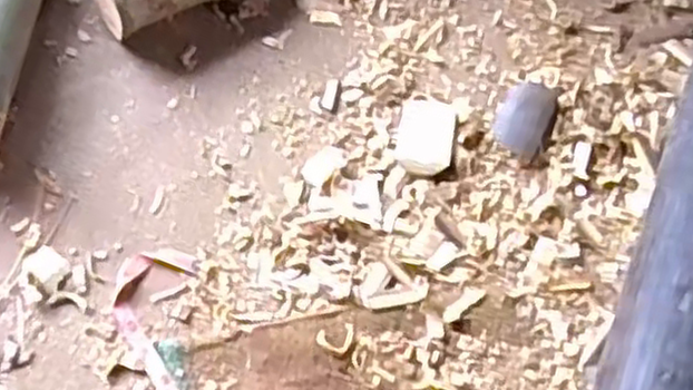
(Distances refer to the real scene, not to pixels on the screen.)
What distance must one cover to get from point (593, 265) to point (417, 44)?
9.43 inches

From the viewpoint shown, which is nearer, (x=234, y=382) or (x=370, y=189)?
(x=234, y=382)

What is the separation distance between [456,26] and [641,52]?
164 millimetres

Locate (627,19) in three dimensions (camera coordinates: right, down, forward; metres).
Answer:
(0.255, -0.162, 0.782)

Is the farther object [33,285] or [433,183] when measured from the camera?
[433,183]

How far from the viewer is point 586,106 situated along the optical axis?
2.416 ft

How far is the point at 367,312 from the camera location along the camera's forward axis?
2.132 ft

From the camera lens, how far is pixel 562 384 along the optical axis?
0.648m

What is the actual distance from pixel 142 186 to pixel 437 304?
254mm

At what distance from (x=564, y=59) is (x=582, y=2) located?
0.065 m

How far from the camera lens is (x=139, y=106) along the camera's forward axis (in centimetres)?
70.8

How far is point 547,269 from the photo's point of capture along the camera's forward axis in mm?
681

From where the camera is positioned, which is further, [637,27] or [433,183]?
[637,27]

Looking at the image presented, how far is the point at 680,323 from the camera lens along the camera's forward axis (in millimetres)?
561

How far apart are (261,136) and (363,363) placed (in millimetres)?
206

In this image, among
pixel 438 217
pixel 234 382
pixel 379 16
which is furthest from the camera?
pixel 379 16

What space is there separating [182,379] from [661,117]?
0.455 meters

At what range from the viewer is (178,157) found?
695 mm

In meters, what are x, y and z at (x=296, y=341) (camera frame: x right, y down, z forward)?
(-0.038, 0.108, 0.635)

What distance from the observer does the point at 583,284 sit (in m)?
0.678

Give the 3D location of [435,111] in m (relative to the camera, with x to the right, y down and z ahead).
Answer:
(0.075, -0.072, 0.728)

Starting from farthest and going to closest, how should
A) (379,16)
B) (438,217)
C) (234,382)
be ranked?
1. (379,16)
2. (438,217)
3. (234,382)

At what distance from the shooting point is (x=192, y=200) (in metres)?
0.683
